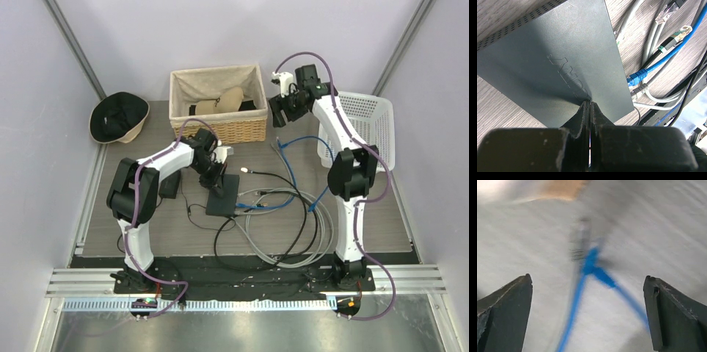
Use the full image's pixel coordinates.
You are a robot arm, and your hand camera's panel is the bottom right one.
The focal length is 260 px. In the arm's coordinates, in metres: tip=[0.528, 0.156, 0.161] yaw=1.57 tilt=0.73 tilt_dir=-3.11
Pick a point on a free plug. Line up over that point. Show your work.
Free plug: pixel (580, 238)
Where the gripper would land: (595, 249)
Gap right in the image ≈ -0.016 m
Gap up in the image ≈ 0.012 m
Image right, in the arm's axes = (cos(yaw), sin(yaw)) = (cos(1.57), sin(1.57)) = (0.001, 1.000)
Image up, in the arm's axes = (-sin(yaw), cos(yaw)) = (-1.000, 0.001)
Move = gap right * image right + gap up * image up = -0.016 * (0.001, 1.000) + 0.012 * (-1.000, 0.001) = (-0.012, -0.016) m
New position = tip + move = (0.528, 0.156) + (-0.012, -0.016) = (0.516, 0.140) m
Distance to move = sqrt((-0.012)^2 + (-0.016)^2) = 0.02000 m
Lined up before the move (within 0.02 m)? 0.02000 >= 0.02, so no
